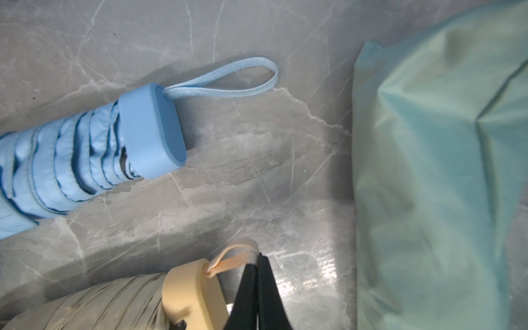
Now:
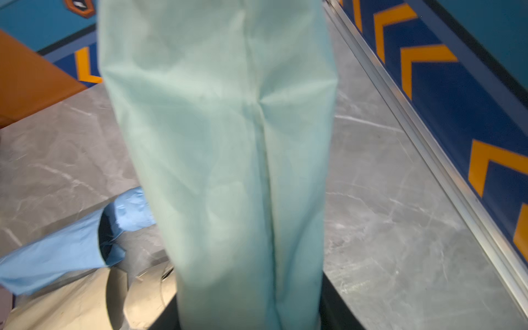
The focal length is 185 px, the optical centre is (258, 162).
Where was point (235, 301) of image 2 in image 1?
moved
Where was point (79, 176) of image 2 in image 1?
out of view
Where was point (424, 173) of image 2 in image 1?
out of view
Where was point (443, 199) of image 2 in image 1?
out of view
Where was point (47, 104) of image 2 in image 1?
out of view
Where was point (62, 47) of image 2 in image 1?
out of view
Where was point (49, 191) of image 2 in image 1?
out of view
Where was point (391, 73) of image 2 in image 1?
out of view
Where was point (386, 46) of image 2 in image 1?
out of view
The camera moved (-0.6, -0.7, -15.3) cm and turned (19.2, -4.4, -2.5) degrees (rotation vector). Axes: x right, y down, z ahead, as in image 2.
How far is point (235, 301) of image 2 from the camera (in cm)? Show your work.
Same point in image 1: it moved, so can't triangulate
Depth by eye ~ 5.7 cm
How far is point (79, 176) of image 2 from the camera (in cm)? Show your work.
Same point in image 1: out of view, so can't triangulate
Depth by eye ~ 35.2 cm
